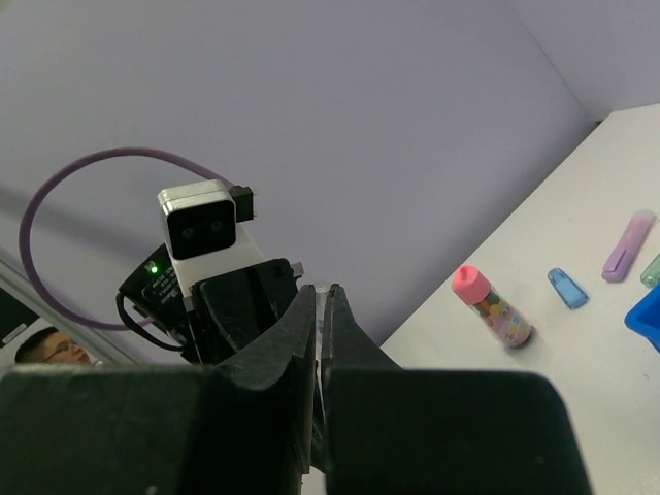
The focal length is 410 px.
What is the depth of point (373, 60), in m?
0.759
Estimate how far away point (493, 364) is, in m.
0.544
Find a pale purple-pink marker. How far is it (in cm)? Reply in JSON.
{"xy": [620, 262], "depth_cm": 49.3}
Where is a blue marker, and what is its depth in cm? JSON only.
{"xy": [569, 291], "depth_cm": 51.9}
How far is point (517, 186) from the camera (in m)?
0.851
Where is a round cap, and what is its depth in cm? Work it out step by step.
Pixel: (470, 286)
Edge pixels: (457, 272), (483, 298)
Span in pixels = √((483 − 457)² + (298 − 272)²) = 37 px
Real span ≈ 4.5 cm
Depth = focal length × real span / span in pixels = 410 × 4.5 / 37 = 49.9 cm
